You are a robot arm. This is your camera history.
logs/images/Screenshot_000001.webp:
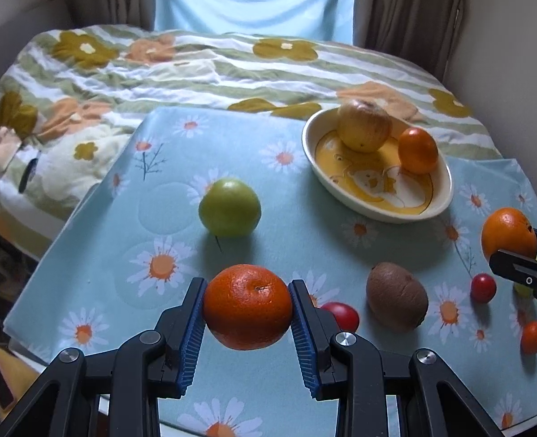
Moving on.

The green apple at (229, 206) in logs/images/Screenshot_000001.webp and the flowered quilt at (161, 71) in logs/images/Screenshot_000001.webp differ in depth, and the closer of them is the green apple.
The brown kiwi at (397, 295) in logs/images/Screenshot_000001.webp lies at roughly 7.9 inches from the camera.
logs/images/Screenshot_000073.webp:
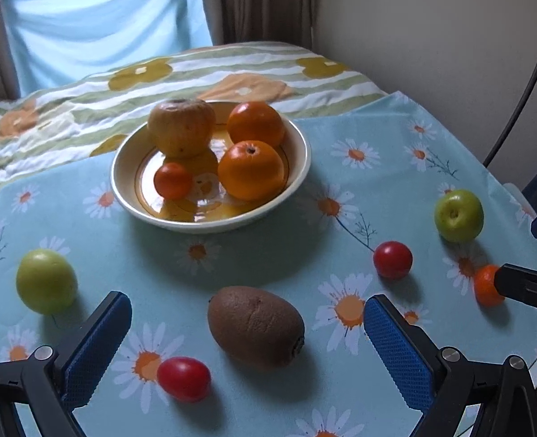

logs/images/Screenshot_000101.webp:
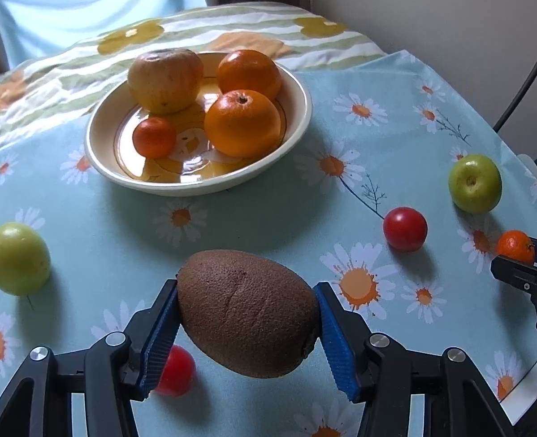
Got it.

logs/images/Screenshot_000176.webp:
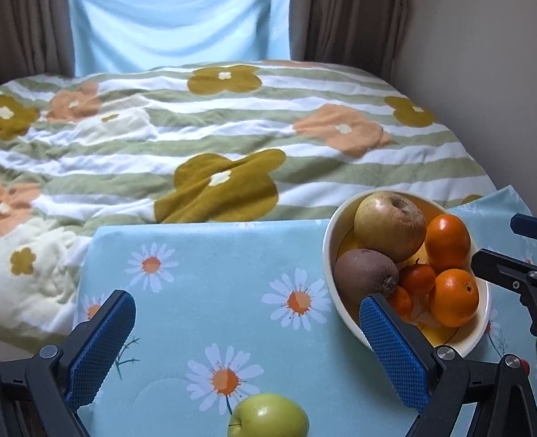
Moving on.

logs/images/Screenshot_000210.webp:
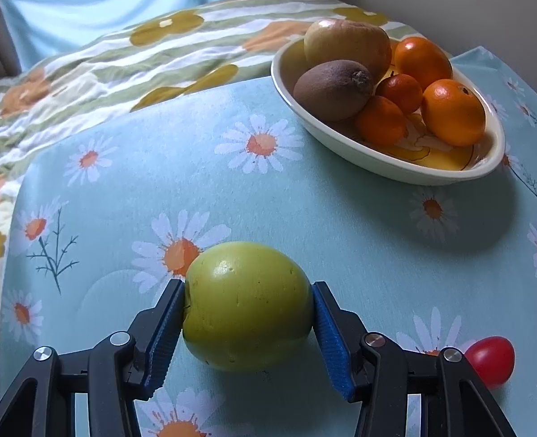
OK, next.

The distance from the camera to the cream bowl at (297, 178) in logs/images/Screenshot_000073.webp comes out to 9.1 inches.
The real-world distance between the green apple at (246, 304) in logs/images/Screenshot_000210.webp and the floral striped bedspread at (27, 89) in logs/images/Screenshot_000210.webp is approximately 45.0 inches.
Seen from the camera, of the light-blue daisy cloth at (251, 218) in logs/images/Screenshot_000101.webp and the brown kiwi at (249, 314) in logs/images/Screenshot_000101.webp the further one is the light-blue daisy cloth.
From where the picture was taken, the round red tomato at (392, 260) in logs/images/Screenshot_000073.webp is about 7.8 inches away.
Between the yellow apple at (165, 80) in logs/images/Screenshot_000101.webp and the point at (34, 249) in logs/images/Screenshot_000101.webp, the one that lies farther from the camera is the yellow apple at (165, 80) in logs/images/Screenshot_000101.webp.
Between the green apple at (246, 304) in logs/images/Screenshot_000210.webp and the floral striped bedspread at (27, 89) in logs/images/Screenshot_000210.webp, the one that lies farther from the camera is the floral striped bedspread.
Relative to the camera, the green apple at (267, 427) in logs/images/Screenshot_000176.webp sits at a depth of 5.3 inches.
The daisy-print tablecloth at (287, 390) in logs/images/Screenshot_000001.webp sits 7.3 inches from the camera.
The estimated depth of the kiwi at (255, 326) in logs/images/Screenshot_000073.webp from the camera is 6.0 inches.
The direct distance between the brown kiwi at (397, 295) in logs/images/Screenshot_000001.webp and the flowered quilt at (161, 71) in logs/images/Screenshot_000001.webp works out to 40.1 inches.
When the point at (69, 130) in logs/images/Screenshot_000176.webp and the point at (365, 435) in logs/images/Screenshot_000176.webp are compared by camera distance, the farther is the point at (69, 130) in logs/images/Screenshot_000176.webp.
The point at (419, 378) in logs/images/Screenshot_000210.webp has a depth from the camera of 2.5 inches.
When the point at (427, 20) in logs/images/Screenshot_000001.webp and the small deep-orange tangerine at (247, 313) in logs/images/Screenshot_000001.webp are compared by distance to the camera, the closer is the small deep-orange tangerine at (247, 313) in logs/images/Screenshot_000001.webp.
